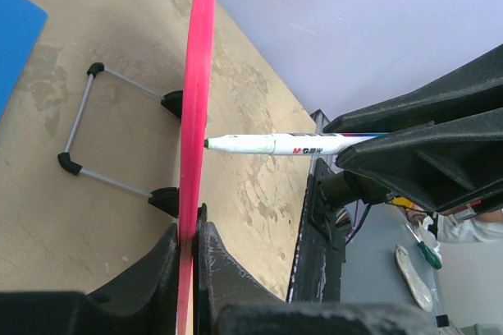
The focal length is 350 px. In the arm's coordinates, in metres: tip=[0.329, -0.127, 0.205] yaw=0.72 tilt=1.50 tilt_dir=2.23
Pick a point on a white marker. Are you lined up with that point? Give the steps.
White marker: pixel (276, 143)
Where the gripper would land if lowered vertically: (33, 320)
Offset right in the image ~ 0.015 m
Offset up in the image ~ 0.032 m
Image right, in the arm's axes = (cos(yaw), sin(yaw)) = (cos(0.72), sin(0.72)) = (0.752, 0.659)
Image up, in the arm's axes = (-sin(yaw), cos(yaw)) = (-0.659, 0.752)
Move = offset right * image right + offset up * image up = 0.015 * (0.752, 0.659) + 0.032 * (-0.659, 0.752) = (-0.010, 0.034) m
New position = tip + move = (0.329, -0.127) + (-0.010, 0.034) = (0.319, -0.093) m
Length of the move = sqrt((-0.010)**2 + 0.034**2) = 0.035 m
Lined up (within 0.02 m)? 0.035 >= 0.02, so no
